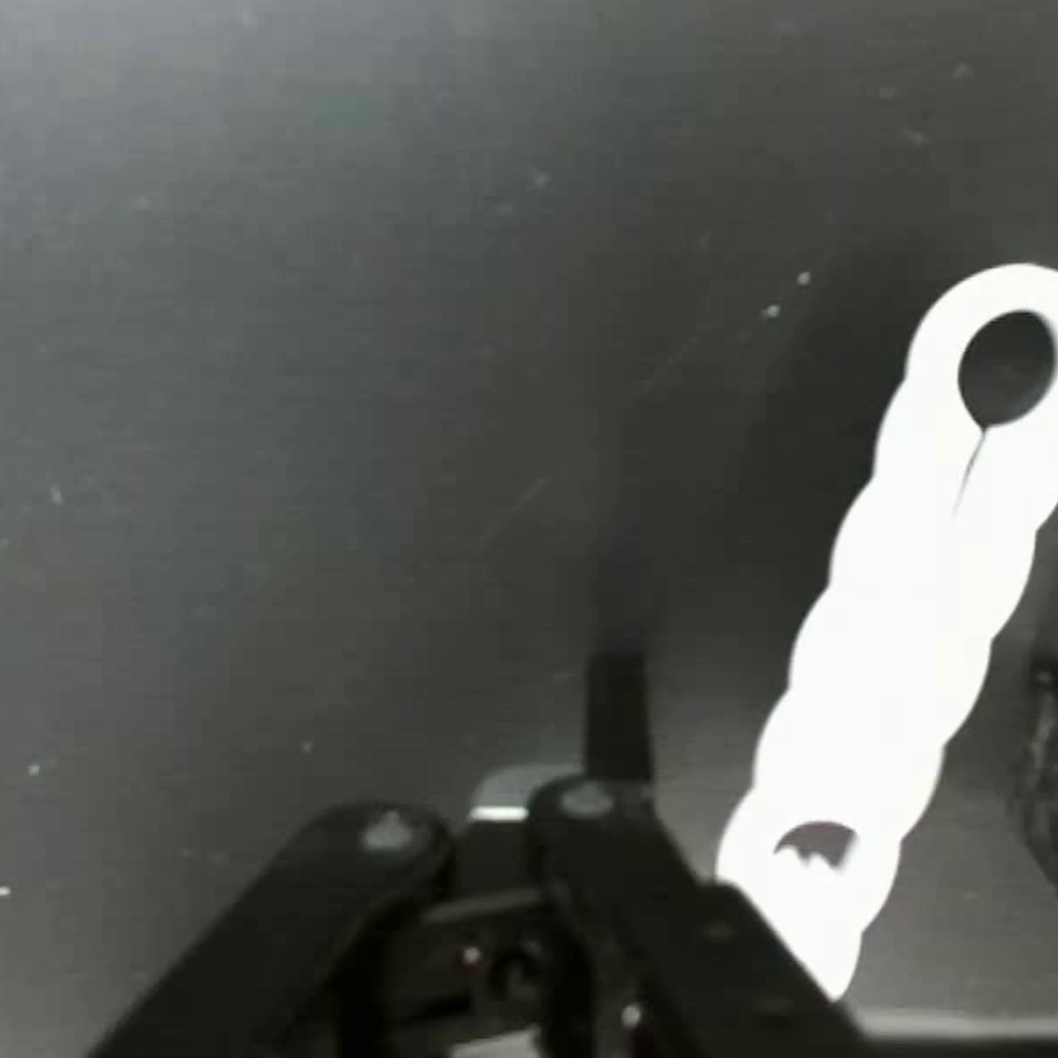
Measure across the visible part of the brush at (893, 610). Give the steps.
Actual span ≈ 2.3 cm
Opposite edges: (827, 583), (991, 652)
Apparent span = sqrt((991 - 827)^2 + (652 - 583)^2) = 178 px
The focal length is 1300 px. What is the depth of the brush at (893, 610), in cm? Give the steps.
Distance from the camera = focal length * actual span / apparent span = 1300 * 2.3 / 178 = 16.8 cm
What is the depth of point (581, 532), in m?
0.166
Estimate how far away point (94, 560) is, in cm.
16.8
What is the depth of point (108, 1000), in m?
0.198
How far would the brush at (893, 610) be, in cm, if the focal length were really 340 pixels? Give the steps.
Distance from the camera = focal length * actual span / apparent span = 340 * 2.3 / 178 = 4.4 cm
